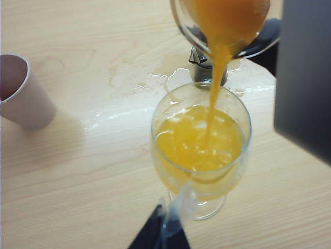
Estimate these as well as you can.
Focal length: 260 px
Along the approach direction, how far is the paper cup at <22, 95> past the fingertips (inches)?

8.6 inches

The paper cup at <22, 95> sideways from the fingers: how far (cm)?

Left 19.3 centimeters

